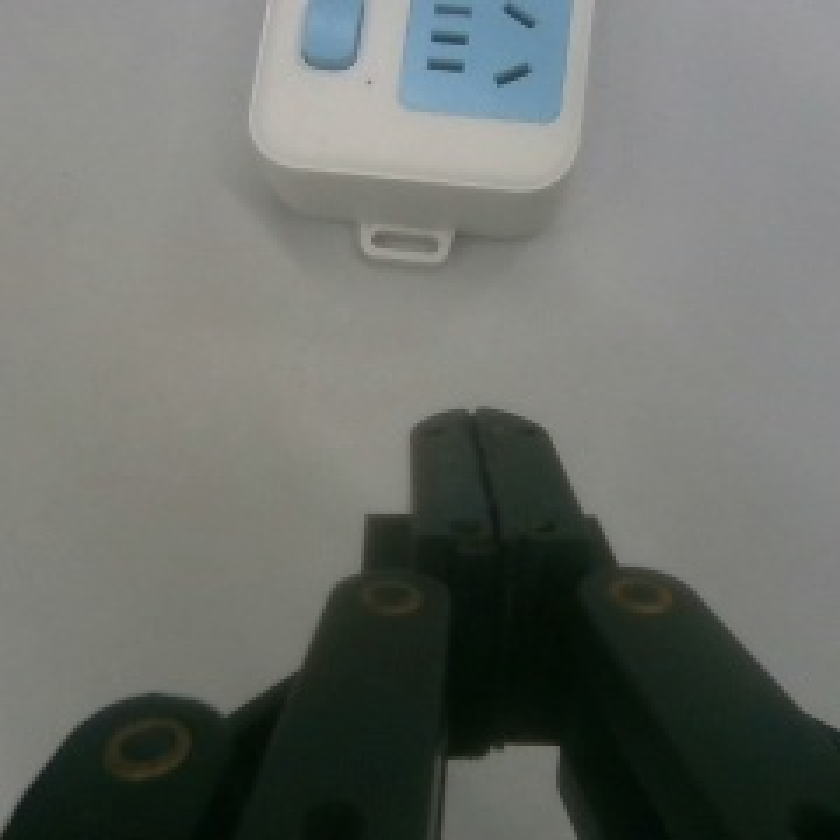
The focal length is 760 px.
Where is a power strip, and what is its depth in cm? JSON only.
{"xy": [418, 96], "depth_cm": 16.1}
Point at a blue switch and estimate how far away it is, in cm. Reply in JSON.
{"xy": [330, 47], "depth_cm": 16.3}
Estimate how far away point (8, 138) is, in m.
0.194
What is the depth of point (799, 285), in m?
0.183
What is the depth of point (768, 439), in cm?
17.8
